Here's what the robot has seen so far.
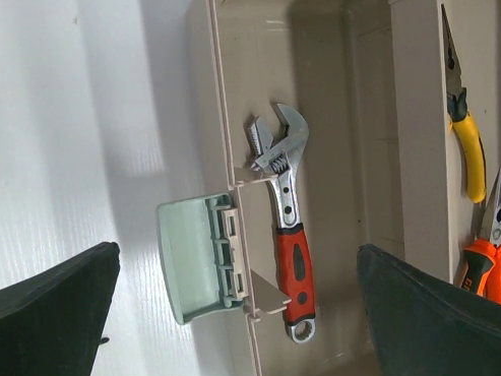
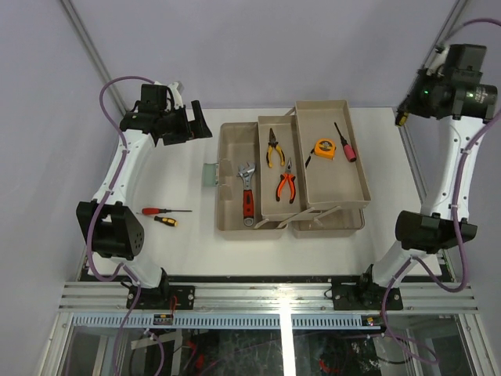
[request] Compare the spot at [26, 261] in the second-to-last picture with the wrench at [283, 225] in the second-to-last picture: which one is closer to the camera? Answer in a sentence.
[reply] Looking at the spot at [26, 261] in the second-to-last picture and the wrench at [283, 225] in the second-to-last picture, the camera sits closer to the spot at [26, 261] in the second-to-last picture.
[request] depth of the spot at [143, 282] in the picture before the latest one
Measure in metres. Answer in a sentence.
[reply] The camera is separated from the spot at [143, 282] in the picture before the latest one by 0.365 m.
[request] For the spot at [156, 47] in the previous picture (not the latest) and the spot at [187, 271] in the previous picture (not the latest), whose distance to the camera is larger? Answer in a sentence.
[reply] Between the spot at [187, 271] in the previous picture (not the latest) and the spot at [156, 47] in the previous picture (not the latest), the one that lies farther from the camera is the spot at [156, 47] in the previous picture (not the latest).
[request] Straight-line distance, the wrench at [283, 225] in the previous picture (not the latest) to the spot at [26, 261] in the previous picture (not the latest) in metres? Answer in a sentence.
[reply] distance from the wrench at [283, 225] in the previous picture (not the latest) to the spot at [26, 261] in the previous picture (not the latest) is roughly 0.237 m
